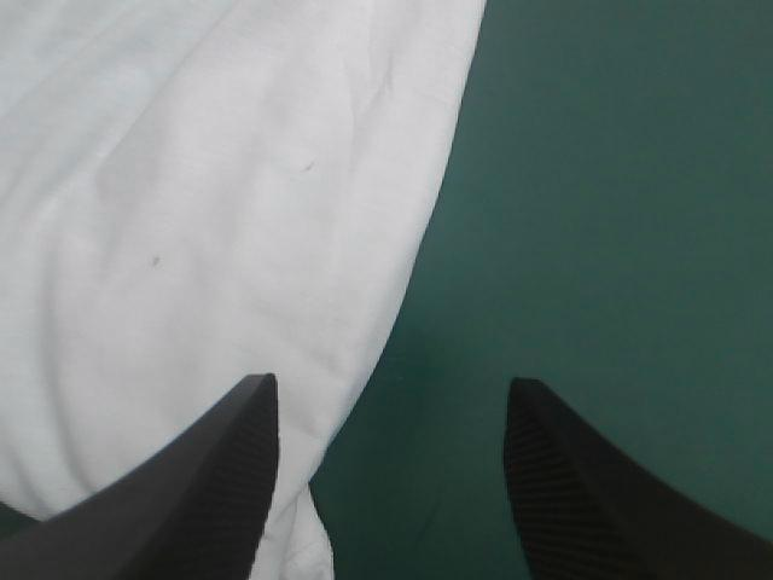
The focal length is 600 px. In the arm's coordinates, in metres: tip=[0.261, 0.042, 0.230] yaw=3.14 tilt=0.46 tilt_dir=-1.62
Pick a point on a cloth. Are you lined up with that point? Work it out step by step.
Cloth: pixel (221, 166)
Going straight down, the gripper lands at: (378, 364)
Offset right in the image ≈ -0.073 m
Offset up in the image ≈ 0.089 m
Image right, in the arm's axes = (cos(yaw), sin(yaw)) = (cos(3.14), sin(3.14)) = (-1.000, 0.002)
Image up, in the arm's axes = (-sin(yaw), cos(yaw)) = (-0.002, -1.000)
Move = offset right · image right + offset up · image up = -0.073 · (-1.000, 0.002) + 0.089 · (-0.002, -1.000) = (0.073, -0.089) m
Goal = tip + move = (0.261, 0.042) + (0.073, -0.089) = (0.334, -0.047) m
Distance to move = √(0.073² + (-0.089)²) = 0.115 m
Lined up (within 0.02 m)? 0.115 ≥ 0.02, so no
